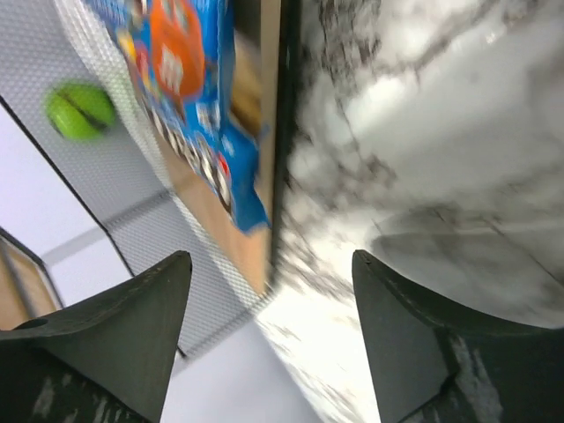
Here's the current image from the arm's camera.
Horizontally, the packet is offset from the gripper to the left.
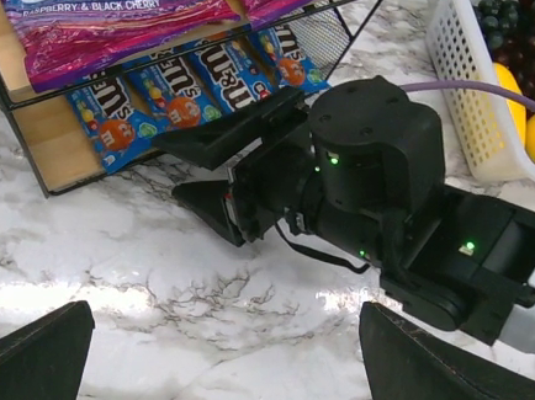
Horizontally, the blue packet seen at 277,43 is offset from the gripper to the right.
